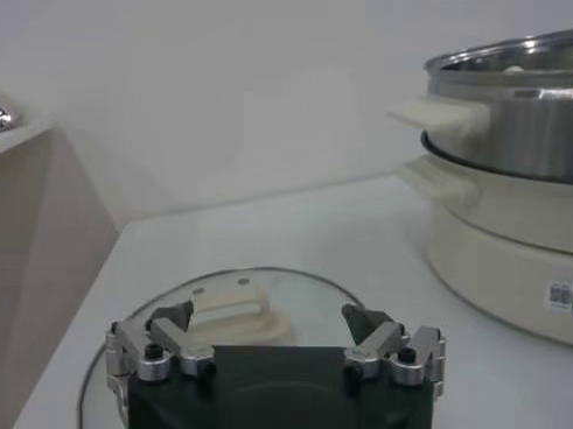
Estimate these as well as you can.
the spot at (556,205) depth: 28.3 cm
the spot at (121,267) distance from lens: 52.5 cm
closest to lens, the spot at (29,302) or the spot at (350,281): the spot at (350,281)
